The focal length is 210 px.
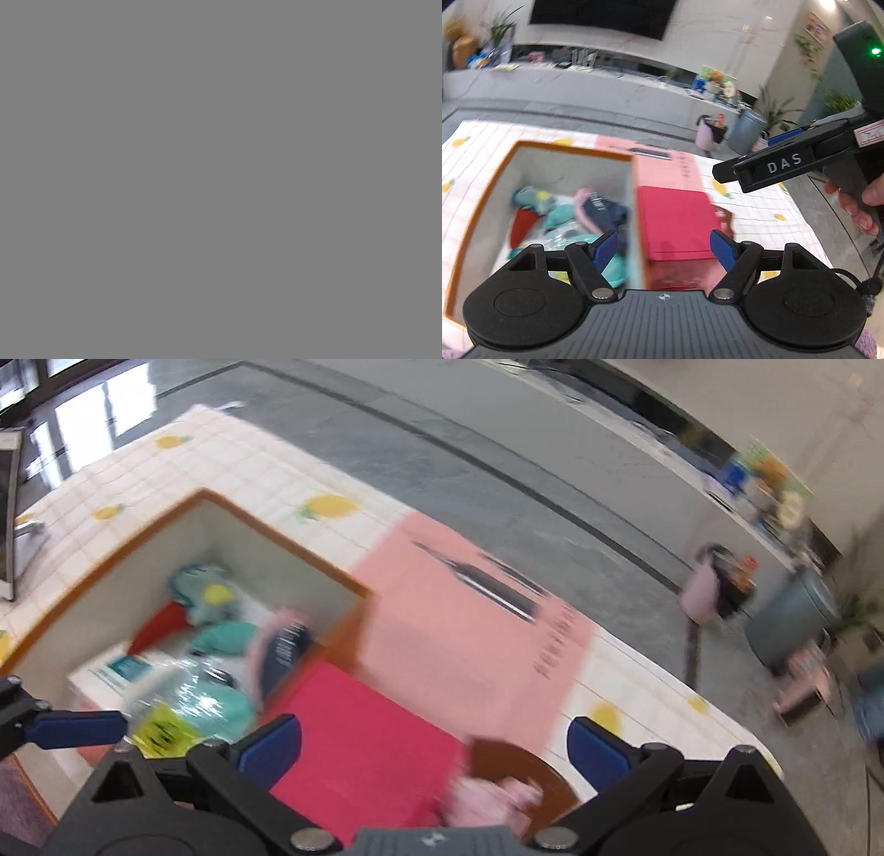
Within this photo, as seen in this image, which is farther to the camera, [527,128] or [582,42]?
[582,42]

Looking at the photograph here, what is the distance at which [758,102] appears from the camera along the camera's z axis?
1.928 m

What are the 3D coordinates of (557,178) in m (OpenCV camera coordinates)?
(-0.195, -0.012, 0.349)

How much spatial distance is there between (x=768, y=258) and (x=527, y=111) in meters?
1.735

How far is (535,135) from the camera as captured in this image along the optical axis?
465mm

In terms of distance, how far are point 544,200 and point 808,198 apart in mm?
2112

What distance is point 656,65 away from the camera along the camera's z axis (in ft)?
5.319

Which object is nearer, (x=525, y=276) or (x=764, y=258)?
(x=525, y=276)

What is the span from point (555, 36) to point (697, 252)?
76.07 inches

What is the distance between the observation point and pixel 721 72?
5.442 ft

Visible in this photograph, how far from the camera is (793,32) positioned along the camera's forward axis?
53.72 inches

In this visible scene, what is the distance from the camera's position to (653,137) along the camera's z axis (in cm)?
149.3

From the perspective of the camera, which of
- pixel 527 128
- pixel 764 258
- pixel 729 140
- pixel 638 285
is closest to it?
pixel 764 258

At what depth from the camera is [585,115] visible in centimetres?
144.9

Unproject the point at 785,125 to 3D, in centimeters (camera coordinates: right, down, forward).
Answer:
(153.1, -74.6, 219.7)

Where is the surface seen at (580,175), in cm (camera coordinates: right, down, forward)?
(-14.8, -1.7, 35.3)

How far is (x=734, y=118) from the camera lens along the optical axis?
1.747m

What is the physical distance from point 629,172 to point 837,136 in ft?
0.999

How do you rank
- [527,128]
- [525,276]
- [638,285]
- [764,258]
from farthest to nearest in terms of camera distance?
1. [527,128]
2. [638,285]
3. [764,258]
4. [525,276]

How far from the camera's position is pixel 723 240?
0.383ft

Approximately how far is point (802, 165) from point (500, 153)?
54.8 centimetres

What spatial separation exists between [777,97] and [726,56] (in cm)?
76.6

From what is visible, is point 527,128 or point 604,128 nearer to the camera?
point 527,128
